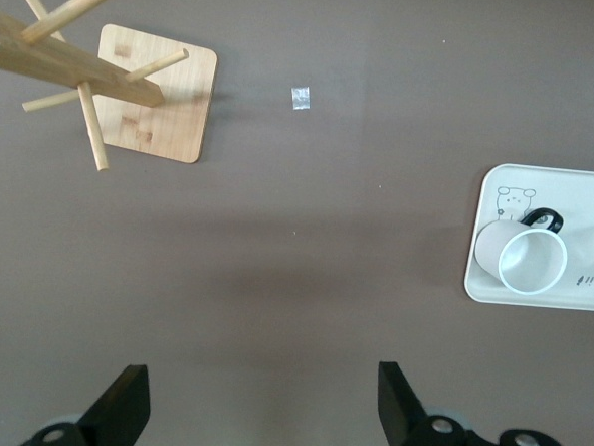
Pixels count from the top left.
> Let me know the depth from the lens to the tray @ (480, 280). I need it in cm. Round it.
Roughly 62 cm.
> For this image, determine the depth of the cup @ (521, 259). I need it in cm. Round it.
Roughly 62 cm.
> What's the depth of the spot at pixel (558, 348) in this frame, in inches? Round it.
Roughly 26 in.
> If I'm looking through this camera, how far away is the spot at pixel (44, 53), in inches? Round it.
Roughly 11 in.
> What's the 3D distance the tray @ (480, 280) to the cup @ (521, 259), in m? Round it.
Roughly 0.07 m.
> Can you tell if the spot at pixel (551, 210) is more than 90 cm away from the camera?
No.
